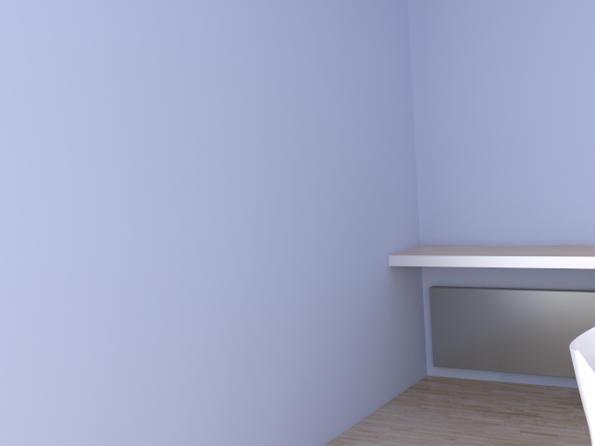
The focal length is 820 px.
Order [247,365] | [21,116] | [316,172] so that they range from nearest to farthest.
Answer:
[21,116] < [247,365] < [316,172]

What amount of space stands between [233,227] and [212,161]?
0.30m

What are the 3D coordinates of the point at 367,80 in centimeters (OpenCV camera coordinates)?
(39, -79, 454)

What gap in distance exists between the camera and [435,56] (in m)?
4.94

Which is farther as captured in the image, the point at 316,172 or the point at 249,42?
the point at 316,172

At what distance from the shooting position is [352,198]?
14.3 ft

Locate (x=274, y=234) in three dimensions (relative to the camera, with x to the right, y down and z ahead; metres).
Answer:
(-0.10, 0.05, 3.73)

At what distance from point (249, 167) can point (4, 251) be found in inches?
51.5

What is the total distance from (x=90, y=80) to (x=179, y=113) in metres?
0.46

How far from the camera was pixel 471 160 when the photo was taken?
16.0 ft

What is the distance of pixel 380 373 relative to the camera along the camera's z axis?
182 inches

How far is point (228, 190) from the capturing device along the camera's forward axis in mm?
3442

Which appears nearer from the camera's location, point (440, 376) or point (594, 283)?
point (594, 283)

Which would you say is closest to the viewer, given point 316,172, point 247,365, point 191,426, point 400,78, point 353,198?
point 191,426

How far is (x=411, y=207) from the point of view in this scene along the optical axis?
5010 mm

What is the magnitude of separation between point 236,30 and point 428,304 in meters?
2.36

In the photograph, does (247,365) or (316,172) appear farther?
(316,172)

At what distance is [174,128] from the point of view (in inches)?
125

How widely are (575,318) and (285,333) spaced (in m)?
1.81

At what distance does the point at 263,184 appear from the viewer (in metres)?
3.66

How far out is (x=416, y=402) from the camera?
15.2 ft

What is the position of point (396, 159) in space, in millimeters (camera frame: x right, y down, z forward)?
(585, -373, 4837)

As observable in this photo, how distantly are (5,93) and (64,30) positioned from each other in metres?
0.33
